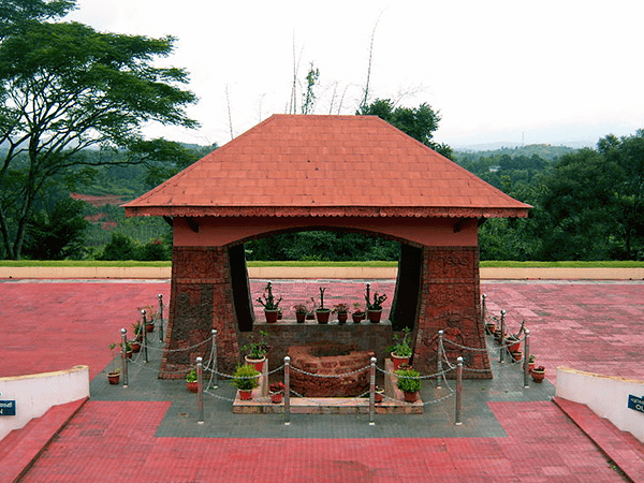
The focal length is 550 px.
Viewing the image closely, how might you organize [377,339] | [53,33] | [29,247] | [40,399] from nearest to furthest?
[40,399], [377,339], [53,33], [29,247]

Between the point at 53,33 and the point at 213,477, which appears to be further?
the point at 53,33

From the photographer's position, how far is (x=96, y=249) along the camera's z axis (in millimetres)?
34631

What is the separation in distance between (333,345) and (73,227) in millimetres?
20801

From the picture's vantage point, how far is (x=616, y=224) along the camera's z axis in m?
25.8

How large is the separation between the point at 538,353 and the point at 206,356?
782cm

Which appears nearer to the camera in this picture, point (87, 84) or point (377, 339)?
point (377, 339)

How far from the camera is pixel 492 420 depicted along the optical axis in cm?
929

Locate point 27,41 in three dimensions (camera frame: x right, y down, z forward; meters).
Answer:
(-11.64, -7.91, 21.63)

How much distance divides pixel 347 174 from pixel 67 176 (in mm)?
21243

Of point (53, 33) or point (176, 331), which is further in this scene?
point (53, 33)

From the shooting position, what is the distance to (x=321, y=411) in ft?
31.0

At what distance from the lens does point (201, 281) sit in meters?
10.6

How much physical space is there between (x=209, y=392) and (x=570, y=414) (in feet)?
20.9

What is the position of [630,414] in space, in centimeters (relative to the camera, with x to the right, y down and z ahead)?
(491, 276, 875)

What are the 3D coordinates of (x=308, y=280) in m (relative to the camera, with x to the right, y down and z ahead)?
(-0.53, 1.53, 21.45)

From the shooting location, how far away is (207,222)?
1049 cm

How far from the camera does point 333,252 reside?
2499 cm

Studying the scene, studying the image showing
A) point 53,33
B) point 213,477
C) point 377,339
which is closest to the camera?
point 213,477

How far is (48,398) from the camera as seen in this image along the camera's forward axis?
368 inches

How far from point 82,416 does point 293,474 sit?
4034 mm

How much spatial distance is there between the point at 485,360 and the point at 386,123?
5387mm

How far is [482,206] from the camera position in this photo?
9.94 m
